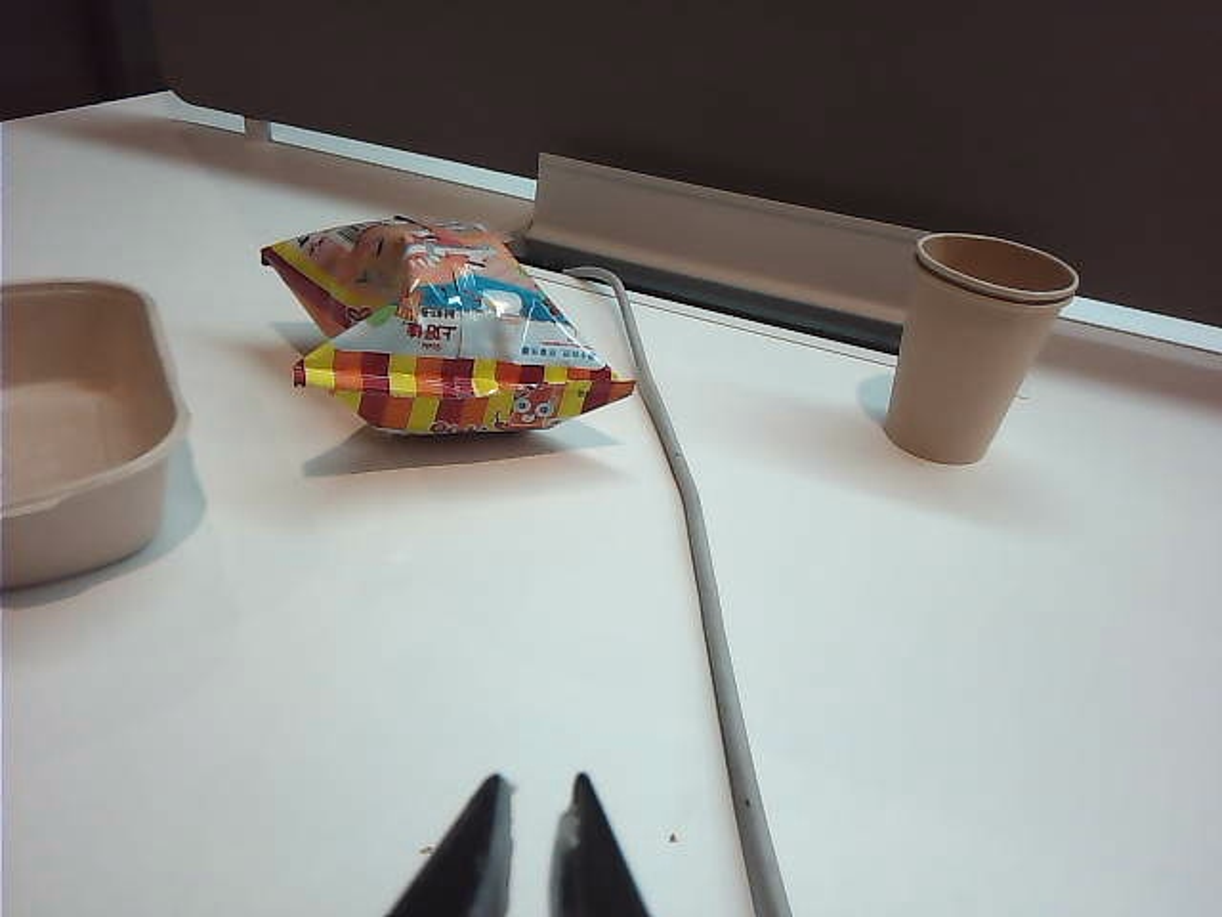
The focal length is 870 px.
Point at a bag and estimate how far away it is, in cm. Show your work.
Location: (449, 335)
Edge pixels: (447, 222), (447, 432)
Span in pixels = 432 - 222 = 210 px
Physical span ≈ 9.7 cm
Distance = focal length · physical span / span in pixels = 870 · 9.7 / 210 = 40.2 cm
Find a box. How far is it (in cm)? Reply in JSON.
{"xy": [77, 497], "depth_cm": 28.4}
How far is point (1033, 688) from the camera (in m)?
0.316
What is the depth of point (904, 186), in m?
0.620
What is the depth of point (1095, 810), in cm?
27.3
